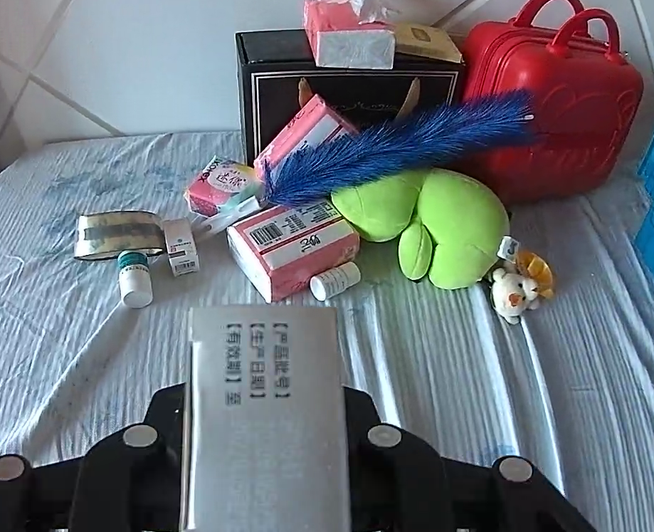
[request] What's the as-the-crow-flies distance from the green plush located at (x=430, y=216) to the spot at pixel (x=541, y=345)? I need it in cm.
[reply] about 19.5 cm
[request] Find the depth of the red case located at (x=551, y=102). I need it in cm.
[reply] about 44.5 cm
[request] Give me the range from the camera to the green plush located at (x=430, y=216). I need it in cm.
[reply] about 46.1 cm
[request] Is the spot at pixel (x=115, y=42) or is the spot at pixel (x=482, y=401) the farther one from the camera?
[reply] the spot at pixel (x=115, y=42)
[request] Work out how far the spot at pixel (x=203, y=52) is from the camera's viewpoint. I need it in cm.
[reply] about 56.1 cm
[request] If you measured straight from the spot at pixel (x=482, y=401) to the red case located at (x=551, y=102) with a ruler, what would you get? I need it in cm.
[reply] about 34.1 cm
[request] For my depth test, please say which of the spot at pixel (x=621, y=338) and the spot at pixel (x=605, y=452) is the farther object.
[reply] the spot at pixel (x=621, y=338)
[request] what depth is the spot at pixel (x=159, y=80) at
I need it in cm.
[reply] about 58.6 cm
